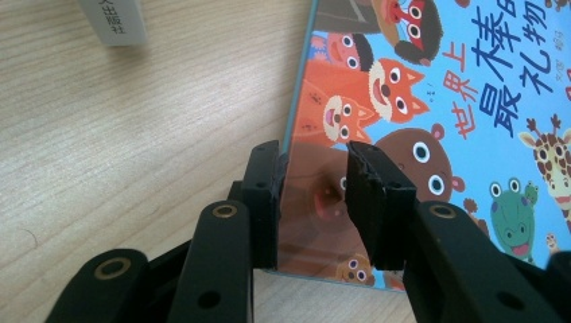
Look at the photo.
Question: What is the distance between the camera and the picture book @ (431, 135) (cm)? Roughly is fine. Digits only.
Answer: 12

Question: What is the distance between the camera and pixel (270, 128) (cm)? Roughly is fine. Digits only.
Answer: 13

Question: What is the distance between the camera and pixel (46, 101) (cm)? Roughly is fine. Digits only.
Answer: 10

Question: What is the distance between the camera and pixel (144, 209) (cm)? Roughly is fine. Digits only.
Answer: 11

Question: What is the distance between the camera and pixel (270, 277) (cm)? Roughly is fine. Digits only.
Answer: 11

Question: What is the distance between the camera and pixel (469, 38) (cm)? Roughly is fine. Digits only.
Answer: 15

